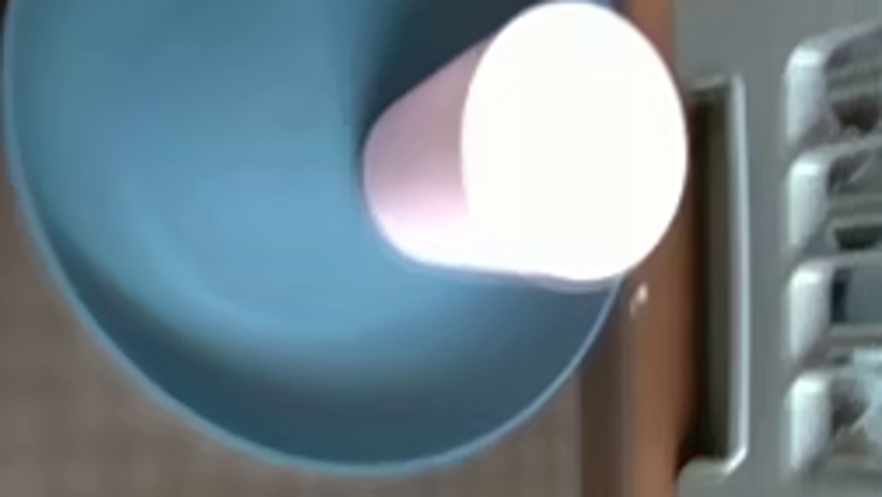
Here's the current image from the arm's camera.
Is the pink cup at pixel column 526, row 152 more than 7 centimetres wide, edge to edge? Yes.
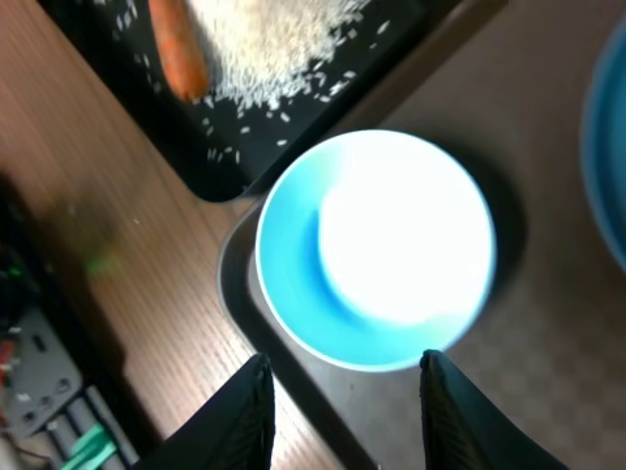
Is the bowl at pixel column 374, row 248 more than 20 centimetres wide, edge to edge? No.
